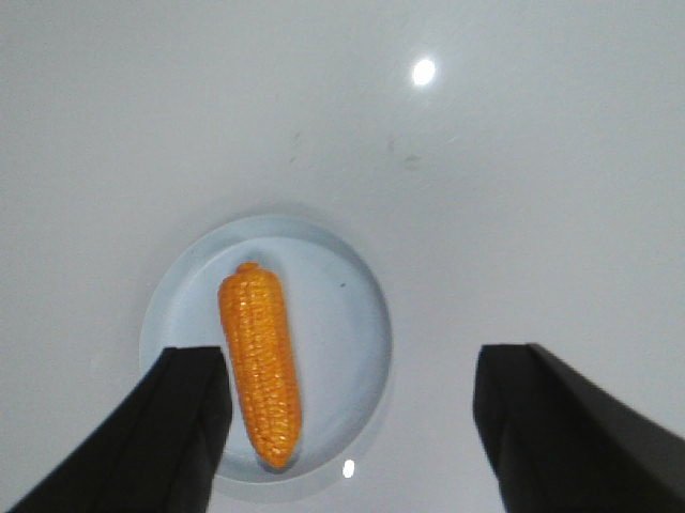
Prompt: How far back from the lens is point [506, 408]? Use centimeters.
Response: Looks like 9.1 centimeters.

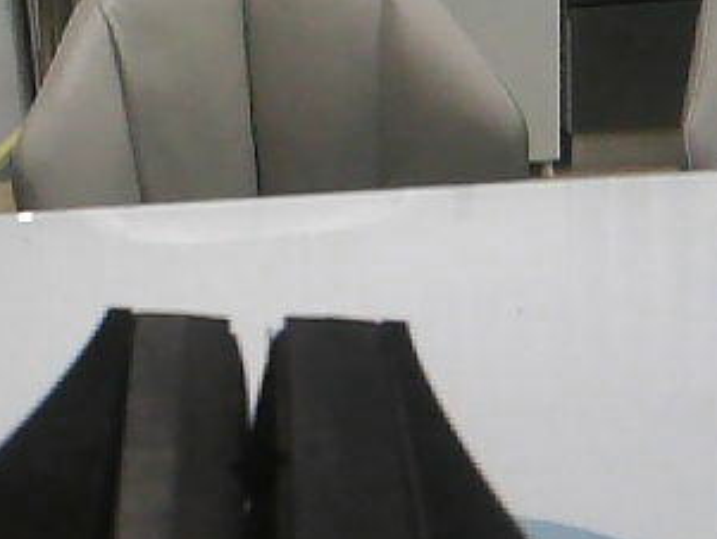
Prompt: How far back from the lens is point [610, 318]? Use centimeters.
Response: Looks like 67.4 centimeters.

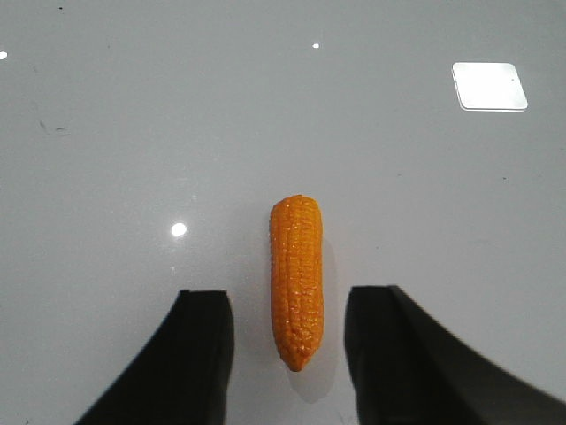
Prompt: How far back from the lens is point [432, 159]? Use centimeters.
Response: Looks like 43.4 centimeters.

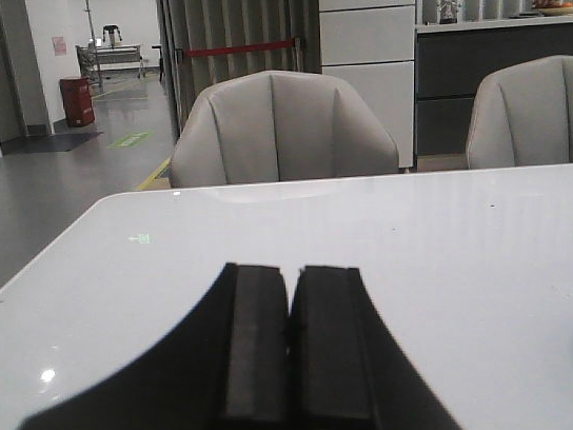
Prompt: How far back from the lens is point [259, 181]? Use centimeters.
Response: Looks like 115.8 centimeters.

